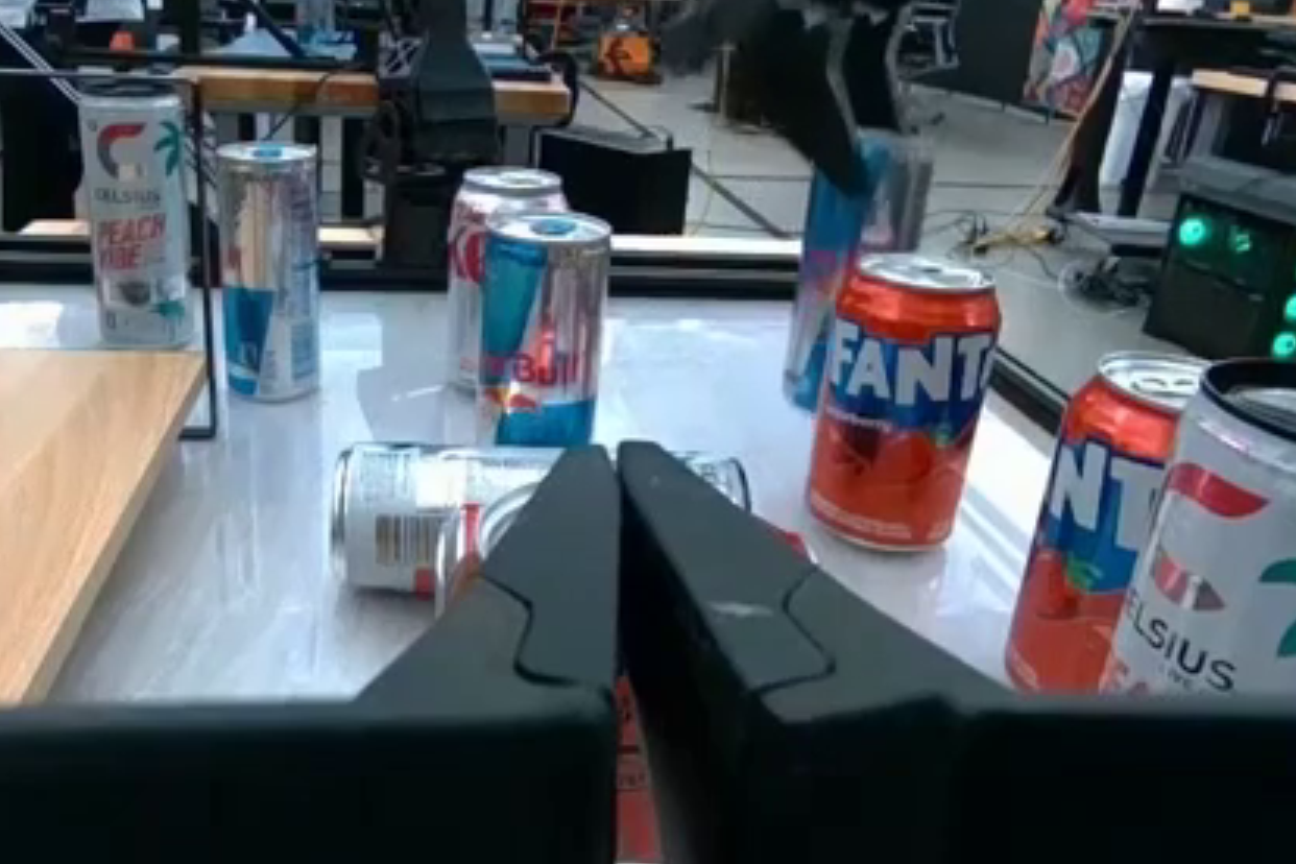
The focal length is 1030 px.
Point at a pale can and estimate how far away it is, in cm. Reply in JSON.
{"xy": [129, 139], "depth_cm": 44.3}
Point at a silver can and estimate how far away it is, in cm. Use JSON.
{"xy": [270, 248], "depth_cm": 53.1}
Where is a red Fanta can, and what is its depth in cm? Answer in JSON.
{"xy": [918, 302], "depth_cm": 41.1}
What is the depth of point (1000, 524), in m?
0.470
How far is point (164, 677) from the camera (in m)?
0.337
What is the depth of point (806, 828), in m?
0.055
